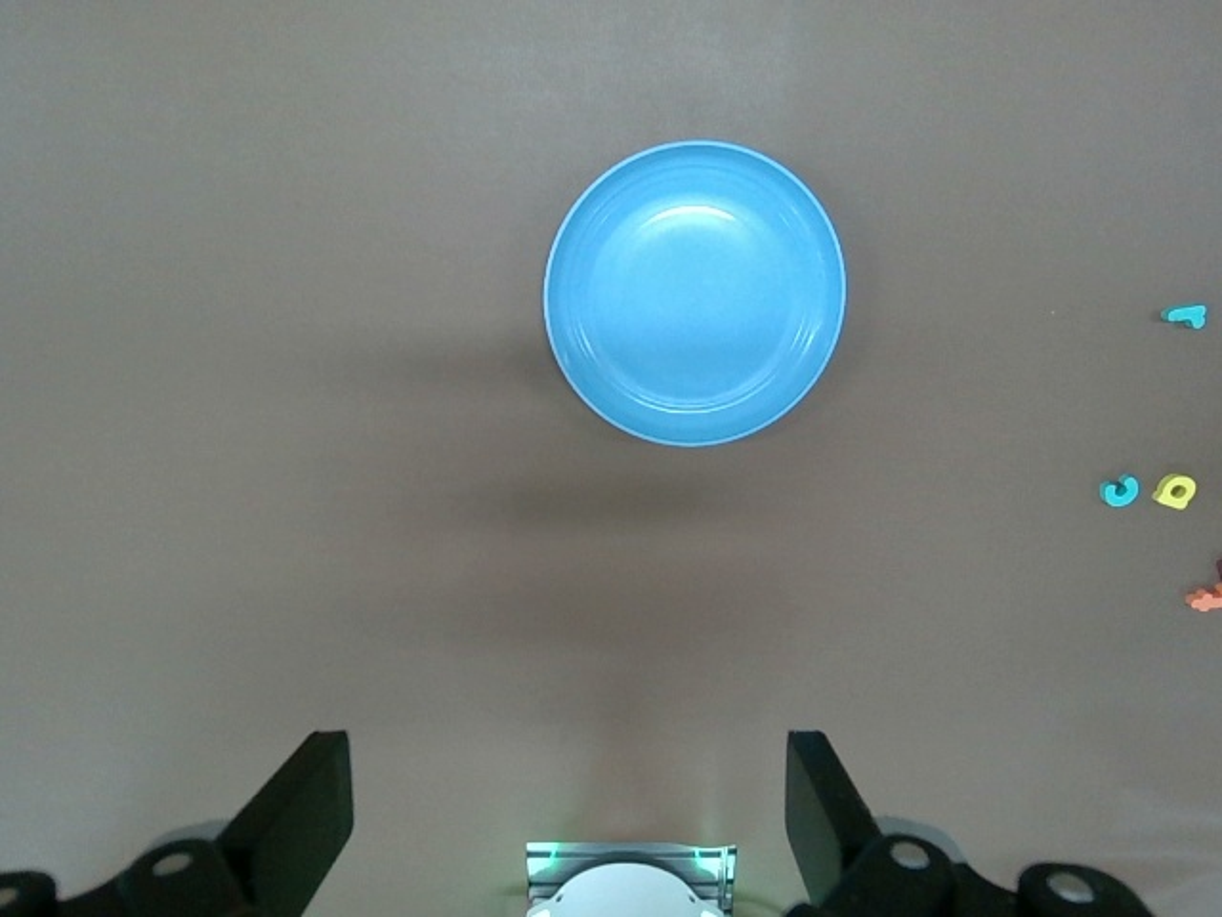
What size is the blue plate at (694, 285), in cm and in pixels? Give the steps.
Real span ≈ 19.5 cm
Edges: (695, 142), (695, 444)
Span in the image = 444 - 142 = 302 px
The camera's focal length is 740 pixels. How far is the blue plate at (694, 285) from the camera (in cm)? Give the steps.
Distance from the camera = focal length × real span / span in the image = 740 × 19.5 / 302 = 47.8 cm
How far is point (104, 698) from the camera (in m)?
0.615
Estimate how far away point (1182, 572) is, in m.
0.581
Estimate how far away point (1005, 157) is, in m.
0.475
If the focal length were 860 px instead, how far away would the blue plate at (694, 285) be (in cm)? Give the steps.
Distance from the camera = focal length × real span / span in the image = 860 × 19.5 / 302 = 55.5 cm
